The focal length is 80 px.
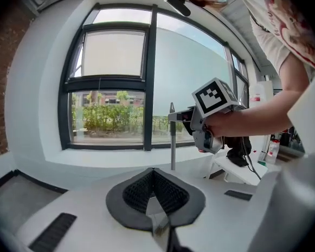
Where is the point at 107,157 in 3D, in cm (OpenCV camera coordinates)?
(-43.4, 27.2, 60.6)

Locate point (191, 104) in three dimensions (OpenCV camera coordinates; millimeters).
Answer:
(465, -296, 1057)

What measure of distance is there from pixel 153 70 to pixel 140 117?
0.510 meters

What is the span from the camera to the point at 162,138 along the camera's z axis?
1.003m

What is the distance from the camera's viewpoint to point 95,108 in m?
0.728

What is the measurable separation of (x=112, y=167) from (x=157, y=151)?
470mm

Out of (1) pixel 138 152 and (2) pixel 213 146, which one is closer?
(2) pixel 213 146

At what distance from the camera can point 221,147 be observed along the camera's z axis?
0.189 m

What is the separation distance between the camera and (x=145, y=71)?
723 millimetres

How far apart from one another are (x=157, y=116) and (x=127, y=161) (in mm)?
575

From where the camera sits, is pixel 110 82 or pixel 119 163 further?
pixel 110 82

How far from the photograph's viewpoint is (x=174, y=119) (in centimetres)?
24.9

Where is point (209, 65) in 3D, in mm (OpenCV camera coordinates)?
(900, -1033, 1081)

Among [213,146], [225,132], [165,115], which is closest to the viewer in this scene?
[225,132]

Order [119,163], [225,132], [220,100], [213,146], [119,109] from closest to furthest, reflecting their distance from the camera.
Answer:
[220,100]
[225,132]
[213,146]
[119,163]
[119,109]

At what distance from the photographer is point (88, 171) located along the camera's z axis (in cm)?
43.5

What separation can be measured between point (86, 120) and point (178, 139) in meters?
1.139

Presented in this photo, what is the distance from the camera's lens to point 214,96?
141mm

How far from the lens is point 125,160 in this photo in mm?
612

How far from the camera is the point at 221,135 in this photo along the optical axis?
6.51 inches

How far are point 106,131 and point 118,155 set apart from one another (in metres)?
0.320

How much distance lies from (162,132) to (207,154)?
1.905ft

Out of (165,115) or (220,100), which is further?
(165,115)
